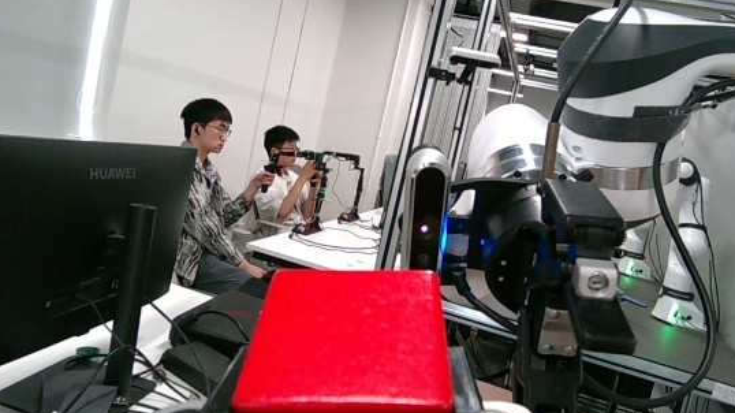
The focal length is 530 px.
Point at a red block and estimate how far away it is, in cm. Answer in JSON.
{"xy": [343, 400], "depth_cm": 11.6}
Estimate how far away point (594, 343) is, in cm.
30.3
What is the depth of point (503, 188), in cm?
40.5
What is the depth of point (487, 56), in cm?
117.4
